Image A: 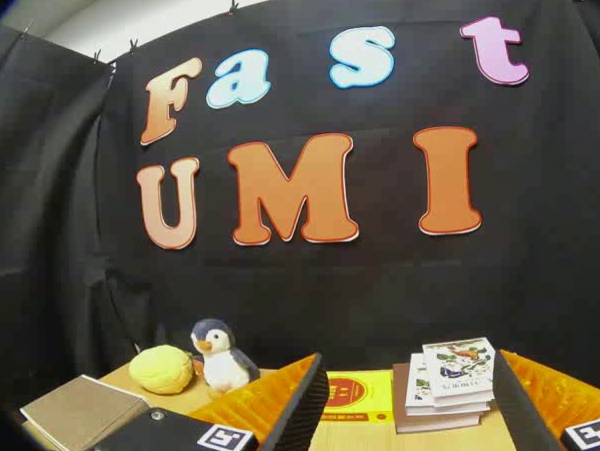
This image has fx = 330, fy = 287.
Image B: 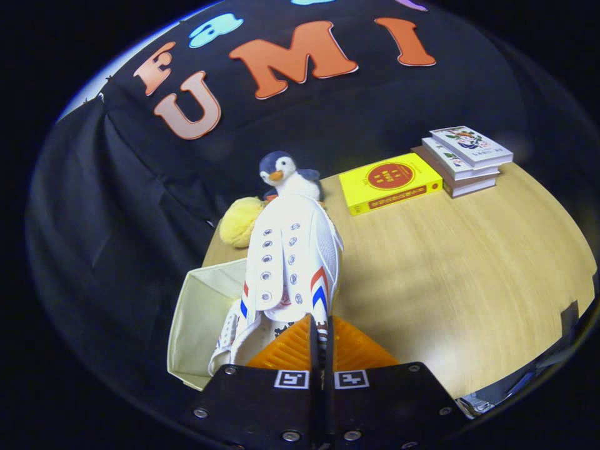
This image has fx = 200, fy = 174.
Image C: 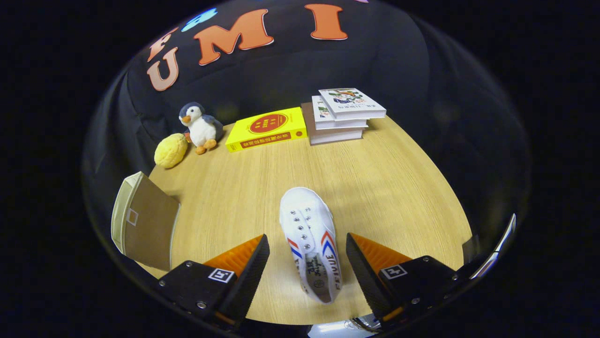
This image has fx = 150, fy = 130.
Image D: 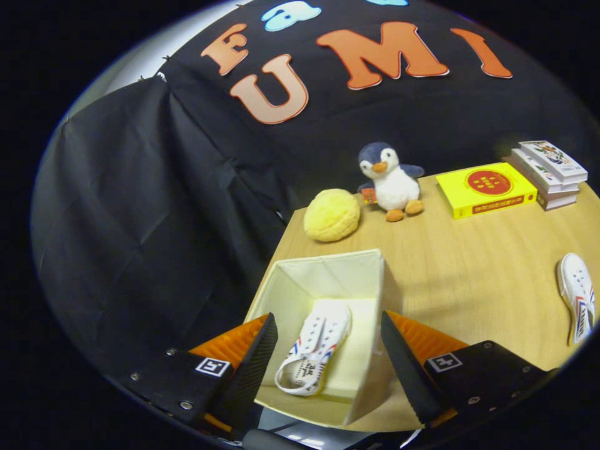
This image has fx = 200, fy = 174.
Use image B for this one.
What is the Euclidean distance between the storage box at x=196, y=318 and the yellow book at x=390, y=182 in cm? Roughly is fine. 59 cm
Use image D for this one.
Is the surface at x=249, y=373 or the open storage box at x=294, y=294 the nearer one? the surface at x=249, y=373
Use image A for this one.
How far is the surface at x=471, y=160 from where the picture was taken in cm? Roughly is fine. 72 cm
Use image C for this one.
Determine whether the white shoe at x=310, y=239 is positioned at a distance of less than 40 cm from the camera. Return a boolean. true
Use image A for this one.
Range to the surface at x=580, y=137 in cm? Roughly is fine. 58 cm
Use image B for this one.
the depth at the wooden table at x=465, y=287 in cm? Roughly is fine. 26 cm
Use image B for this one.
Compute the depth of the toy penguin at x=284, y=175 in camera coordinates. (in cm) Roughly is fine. 52 cm
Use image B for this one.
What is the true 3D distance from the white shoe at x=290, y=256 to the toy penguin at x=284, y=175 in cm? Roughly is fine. 41 cm
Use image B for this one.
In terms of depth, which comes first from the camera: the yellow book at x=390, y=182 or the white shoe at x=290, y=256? the white shoe
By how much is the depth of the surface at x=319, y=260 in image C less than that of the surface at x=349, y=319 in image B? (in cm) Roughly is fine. 15 cm
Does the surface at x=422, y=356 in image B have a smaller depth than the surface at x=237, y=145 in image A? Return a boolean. true
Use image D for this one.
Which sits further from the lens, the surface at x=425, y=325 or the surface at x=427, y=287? the surface at x=427, y=287
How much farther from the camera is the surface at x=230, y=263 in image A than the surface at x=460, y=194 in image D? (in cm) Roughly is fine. 57 cm
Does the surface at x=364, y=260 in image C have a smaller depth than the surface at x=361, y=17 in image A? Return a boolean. true
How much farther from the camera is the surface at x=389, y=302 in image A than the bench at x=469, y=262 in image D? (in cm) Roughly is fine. 51 cm
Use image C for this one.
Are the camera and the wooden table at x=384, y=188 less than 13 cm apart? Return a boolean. false
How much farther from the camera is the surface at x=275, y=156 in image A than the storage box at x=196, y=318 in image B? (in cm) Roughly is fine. 55 cm
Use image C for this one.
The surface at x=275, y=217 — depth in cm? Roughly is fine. 28 cm
